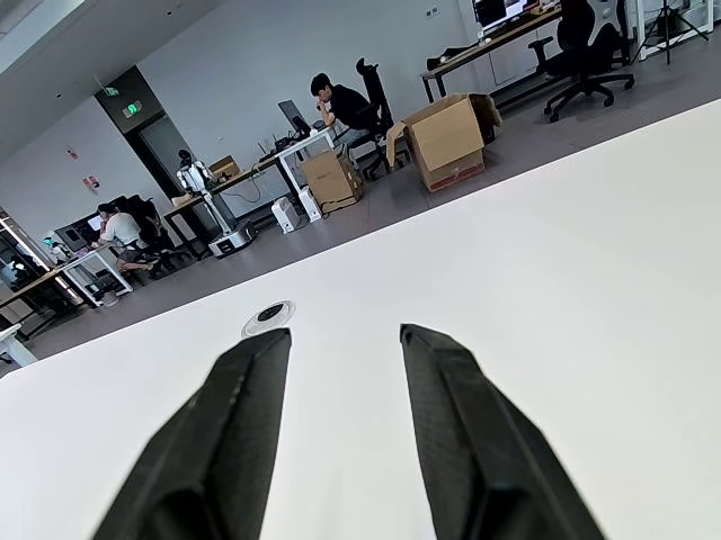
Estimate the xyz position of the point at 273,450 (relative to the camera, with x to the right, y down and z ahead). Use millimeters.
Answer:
(-19, 36, 78)

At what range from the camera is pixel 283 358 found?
9.2 centimetres

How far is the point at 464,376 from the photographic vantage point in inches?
2.68

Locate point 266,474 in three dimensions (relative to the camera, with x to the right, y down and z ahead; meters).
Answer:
(-0.019, 0.038, 0.072)

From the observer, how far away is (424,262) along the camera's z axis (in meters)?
0.334

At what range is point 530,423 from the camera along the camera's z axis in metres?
0.061

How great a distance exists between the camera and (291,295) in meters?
0.398

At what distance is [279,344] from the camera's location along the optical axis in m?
0.090

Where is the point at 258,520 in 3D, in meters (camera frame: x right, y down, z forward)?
(-0.020, 0.045, 0.069)

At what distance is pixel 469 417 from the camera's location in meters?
0.060

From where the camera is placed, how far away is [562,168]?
15.11 inches

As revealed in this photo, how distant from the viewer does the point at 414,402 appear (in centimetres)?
8.9
